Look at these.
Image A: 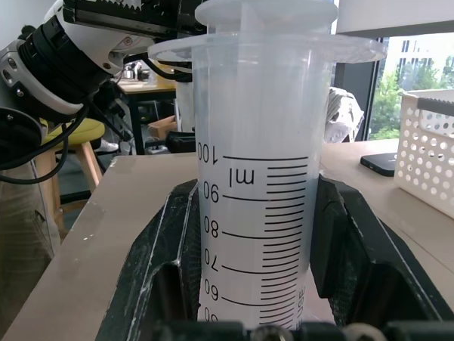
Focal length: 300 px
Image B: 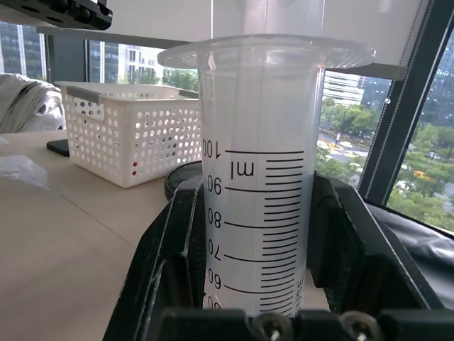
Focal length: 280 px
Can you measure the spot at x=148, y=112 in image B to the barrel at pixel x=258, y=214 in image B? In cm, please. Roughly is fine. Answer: 31 cm
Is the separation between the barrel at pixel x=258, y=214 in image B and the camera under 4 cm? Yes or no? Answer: no
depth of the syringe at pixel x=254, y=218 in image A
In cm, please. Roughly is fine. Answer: 7 cm
